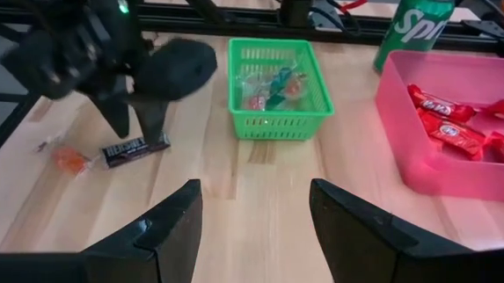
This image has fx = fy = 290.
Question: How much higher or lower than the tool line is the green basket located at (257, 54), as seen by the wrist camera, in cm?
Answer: Around 3.4 cm up, I think.

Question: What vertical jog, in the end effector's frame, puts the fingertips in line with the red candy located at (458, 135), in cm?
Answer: Shift 5.3 cm down.

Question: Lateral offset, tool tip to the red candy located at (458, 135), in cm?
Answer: About 25.6 cm to the right, I think.

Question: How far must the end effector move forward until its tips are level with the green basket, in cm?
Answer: 32.9 cm ahead.

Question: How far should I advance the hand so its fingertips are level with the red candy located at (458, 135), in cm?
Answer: 22.8 cm in the pointing direction.

